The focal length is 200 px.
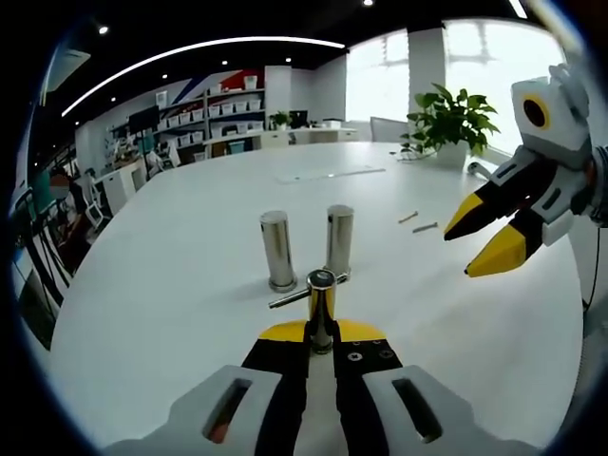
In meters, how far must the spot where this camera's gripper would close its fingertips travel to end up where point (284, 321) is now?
0.03

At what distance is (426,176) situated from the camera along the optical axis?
49.3 cm

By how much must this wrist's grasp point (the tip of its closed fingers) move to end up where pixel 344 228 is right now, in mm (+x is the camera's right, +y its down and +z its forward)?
(16, -61, 30)

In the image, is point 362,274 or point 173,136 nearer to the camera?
point 362,274

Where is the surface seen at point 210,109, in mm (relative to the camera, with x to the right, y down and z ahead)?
(-2526, -2911, 3633)

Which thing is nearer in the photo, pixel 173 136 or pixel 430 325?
pixel 430 325

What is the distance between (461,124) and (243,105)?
491.1cm

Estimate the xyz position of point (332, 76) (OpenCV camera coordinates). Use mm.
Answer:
(372, -3861, 3884)

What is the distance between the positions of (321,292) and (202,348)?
0.334 feet

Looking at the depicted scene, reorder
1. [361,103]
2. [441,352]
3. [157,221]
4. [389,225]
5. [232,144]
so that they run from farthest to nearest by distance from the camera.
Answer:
[232,144]
[361,103]
[157,221]
[389,225]
[441,352]

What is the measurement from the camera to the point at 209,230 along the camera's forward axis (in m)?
0.25

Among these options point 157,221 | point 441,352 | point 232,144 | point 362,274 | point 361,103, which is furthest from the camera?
point 232,144

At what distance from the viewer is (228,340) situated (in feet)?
0.39

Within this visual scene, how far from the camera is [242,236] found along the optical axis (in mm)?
234

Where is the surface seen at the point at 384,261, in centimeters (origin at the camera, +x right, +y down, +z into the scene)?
(6.7, 2.9, 19.2)

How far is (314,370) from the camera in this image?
10.3 centimetres

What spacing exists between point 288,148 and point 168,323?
875 millimetres

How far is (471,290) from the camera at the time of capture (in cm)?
14.8

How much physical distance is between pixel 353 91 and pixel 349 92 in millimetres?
188

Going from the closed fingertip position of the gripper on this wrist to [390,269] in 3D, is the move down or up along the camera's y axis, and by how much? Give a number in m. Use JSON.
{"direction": "up", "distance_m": 0.023}

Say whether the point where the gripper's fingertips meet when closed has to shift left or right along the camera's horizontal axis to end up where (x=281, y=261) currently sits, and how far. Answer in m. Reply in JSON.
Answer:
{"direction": "left", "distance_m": 0.030}

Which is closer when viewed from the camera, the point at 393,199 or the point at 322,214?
the point at 322,214

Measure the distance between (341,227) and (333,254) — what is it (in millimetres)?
25

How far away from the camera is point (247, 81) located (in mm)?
3735

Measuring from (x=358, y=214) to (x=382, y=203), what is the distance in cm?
6.1

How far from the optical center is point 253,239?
228mm

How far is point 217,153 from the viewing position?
4.03m
